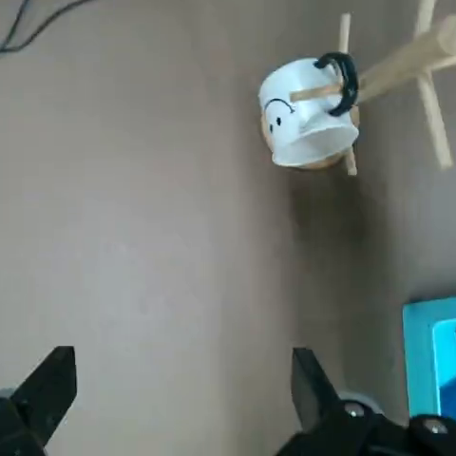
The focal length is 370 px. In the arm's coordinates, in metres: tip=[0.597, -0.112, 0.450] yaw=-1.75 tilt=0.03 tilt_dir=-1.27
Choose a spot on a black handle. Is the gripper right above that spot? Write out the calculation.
Black handle: pixel (342, 61)
Going straight down, the gripper lands at: (198, 233)
Offset right in the picture: about 0.141 m
Offset up in the picture: about 0.190 m
Picture right, in the arm's axes = (cos(yaw), sin(yaw)) = (cos(-1.75), sin(-1.75)) = (-0.178, -0.984)
Picture up, in the arm's axes = (-sin(yaw), cos(yaw)) = (0.984, -0.178)
Move = offset right * picture right + offset up * picture up = 0.141 * (-0.178, -0.984) + 0.190 * (0.984, -0.178) = (0.162, -0.173) m
Target = tip + move = (0.597, -0.112) + (0.162, -0.173) = (0.759, -0.285) m
Distance to move = sqrt(0.162^2 + (-0.173)^2) = 0.237 m
Lined up (within 0.02 m)? 0.237 >= 0.02, so no
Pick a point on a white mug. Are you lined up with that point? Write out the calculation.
White mug: pixel (304, 135)
Going straight down, the gripper lands at: (198, 233)
Offset right in the picture: about 0.113 m
Offset up in the picture: about 0.124 m
Picture right, in the arm's axes = (cos(yaw), sin(yaw)) = (cos(-1.75), sin(-1.75)) = (-0.178, -0.984)
Picture up, in the arm's axes = (-sin(yaw), cos(yaw)) = (0.984, -0.178)
Move = offset right * picture right + offset up * picture up = 0.113 * (-0.178, -0.984) + 0.124 * (0.984, -0.178) = (0.102, -0.133) m
Target = tip + move = (0.597, -0.112) + (0.102, -0.133) = (0.699, -0.245) m
Distance to move = sqrt(0.102^2 + (-0.133)^2) = 0.168 m
Lined up (within 0.02 m)? 0.168 >= 0.02, so no
